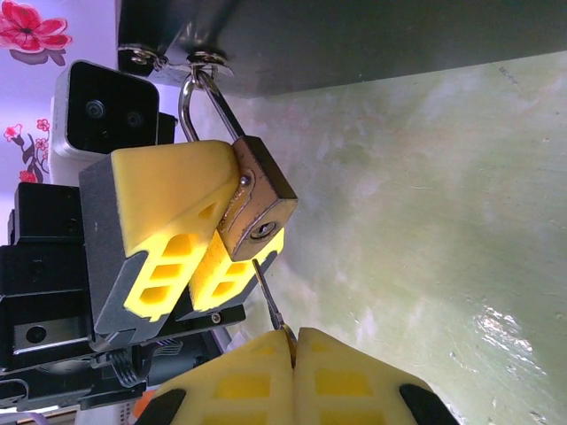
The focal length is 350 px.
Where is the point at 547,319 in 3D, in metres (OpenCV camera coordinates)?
(0.063, 0.026, 0.082)

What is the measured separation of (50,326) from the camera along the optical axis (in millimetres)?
125

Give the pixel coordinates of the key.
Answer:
[268,301]

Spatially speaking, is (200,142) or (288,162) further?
(288,162)

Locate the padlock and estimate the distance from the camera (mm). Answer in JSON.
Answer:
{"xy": [259, 199], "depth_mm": 95}

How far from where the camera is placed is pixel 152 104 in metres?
0.175

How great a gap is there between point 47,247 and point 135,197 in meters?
0.061

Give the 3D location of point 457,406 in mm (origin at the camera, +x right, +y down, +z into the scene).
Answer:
(53, 59, 104)

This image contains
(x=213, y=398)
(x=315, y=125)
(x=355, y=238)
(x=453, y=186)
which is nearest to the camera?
(x=213, y=398)

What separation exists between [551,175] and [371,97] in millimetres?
74

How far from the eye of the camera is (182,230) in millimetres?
99

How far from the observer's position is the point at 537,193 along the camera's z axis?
3.29 inches

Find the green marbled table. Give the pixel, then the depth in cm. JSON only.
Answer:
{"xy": [425, 195], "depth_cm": 11.5}

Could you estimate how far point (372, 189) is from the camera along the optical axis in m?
0.139

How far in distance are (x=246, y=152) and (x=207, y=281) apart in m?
0.053

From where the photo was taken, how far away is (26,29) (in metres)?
0.536

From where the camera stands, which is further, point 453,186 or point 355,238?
point 355,238

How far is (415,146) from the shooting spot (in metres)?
0.118

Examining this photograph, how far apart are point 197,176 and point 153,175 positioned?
0.013 m

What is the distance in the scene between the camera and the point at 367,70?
12.1 centimetres
